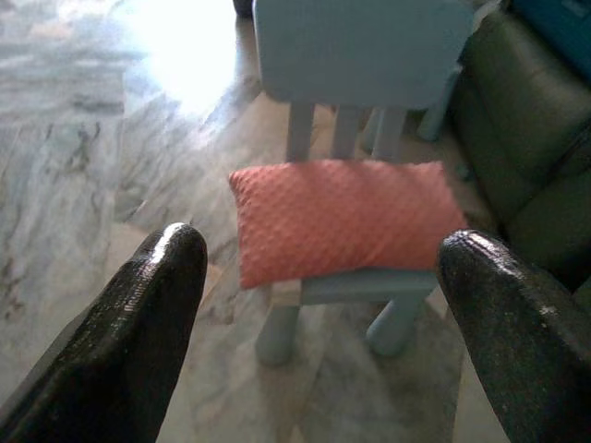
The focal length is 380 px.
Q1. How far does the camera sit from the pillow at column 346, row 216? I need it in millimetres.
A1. 649 mm

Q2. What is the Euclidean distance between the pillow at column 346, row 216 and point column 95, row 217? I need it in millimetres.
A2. 775 mm

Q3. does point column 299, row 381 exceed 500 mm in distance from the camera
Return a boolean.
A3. true

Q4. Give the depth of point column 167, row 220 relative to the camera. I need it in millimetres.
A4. 1081 mm

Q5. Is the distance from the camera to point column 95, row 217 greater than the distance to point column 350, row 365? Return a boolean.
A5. true

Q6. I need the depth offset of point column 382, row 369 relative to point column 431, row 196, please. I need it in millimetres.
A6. 172 mm

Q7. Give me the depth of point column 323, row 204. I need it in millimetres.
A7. 663 mm

